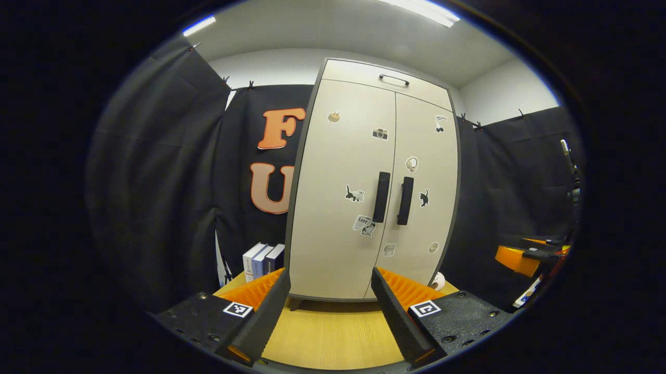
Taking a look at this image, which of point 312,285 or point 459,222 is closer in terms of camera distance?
point 312,285

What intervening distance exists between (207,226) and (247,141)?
680mm

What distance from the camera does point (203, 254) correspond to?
759mm

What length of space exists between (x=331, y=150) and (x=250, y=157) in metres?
0.722

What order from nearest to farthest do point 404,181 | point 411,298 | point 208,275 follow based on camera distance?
point 411,298
point 404,181
point 208,275

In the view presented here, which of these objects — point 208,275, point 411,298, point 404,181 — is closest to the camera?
point 411,298

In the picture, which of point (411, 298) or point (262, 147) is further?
point (262, 147)

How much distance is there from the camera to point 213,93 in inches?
26.63

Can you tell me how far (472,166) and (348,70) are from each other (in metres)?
1.089

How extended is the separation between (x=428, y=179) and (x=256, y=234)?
1.001 m

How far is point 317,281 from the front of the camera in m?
0.444

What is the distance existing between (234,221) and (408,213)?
1.025 meters

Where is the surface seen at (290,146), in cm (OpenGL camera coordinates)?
(-24.7, 29.2, -93.5)

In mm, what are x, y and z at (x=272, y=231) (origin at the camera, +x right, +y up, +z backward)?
(-366, -293, -951)

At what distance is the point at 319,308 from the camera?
0.505 m

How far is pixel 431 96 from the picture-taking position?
1.493 ft

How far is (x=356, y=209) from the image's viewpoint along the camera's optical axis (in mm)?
445

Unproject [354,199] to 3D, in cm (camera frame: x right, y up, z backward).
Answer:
(5.9, -3.0, -44.4)

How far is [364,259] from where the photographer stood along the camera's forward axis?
447mm

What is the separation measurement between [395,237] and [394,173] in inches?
8.27

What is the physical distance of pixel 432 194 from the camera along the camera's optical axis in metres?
0.446

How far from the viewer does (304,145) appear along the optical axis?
0.436m
